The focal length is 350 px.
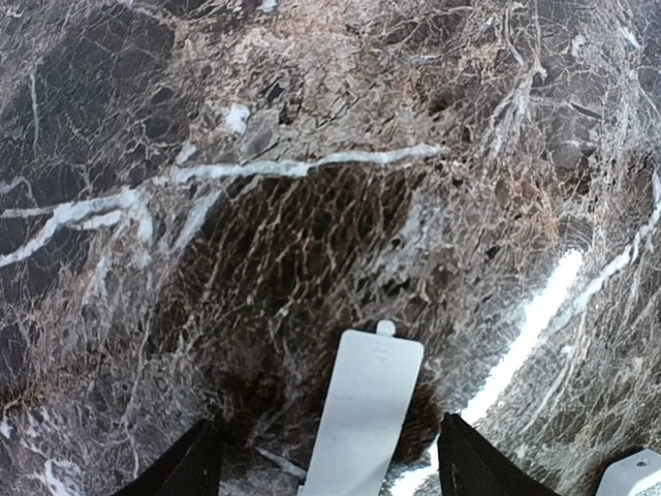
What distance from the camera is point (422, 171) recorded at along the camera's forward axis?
3.88 inches

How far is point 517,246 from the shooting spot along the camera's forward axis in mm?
99

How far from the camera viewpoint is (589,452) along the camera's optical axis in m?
0.100

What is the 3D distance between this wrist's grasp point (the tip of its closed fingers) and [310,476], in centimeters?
1.9

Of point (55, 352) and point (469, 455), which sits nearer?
point (469, 455)

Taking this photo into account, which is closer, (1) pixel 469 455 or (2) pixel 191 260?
(1) pixel 469 455

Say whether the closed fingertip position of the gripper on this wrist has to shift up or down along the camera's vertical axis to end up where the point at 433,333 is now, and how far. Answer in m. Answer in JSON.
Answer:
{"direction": "up", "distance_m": 0.030}

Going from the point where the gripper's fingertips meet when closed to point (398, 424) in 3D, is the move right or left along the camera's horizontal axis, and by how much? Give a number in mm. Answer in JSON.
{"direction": "right", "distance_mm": 21}

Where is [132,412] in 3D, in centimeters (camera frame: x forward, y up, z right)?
(9.5, -5.3, -6.1)

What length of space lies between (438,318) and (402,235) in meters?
0.027

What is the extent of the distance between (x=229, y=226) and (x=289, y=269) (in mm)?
21

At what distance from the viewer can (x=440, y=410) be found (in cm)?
9.8

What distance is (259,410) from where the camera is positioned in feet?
0.317

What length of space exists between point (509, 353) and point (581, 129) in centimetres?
8.5

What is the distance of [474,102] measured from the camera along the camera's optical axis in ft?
0.326

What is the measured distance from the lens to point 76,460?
0.094 meters

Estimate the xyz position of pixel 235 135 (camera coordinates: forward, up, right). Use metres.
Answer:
(0.097, 0.033, -0.025)

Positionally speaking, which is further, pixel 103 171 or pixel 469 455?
pixel 103 171

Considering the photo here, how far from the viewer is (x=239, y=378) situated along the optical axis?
0.097m

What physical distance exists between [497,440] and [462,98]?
0.372 feet

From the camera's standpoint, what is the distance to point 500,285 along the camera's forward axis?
99 mm

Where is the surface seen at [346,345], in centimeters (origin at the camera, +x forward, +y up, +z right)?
(9.7, -2.7, 0.7)

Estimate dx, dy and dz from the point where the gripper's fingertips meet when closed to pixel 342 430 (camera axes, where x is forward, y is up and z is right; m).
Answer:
(0.004, 0.000, 0.004)

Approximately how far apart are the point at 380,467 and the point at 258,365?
0.169ft

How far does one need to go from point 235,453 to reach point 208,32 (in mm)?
135
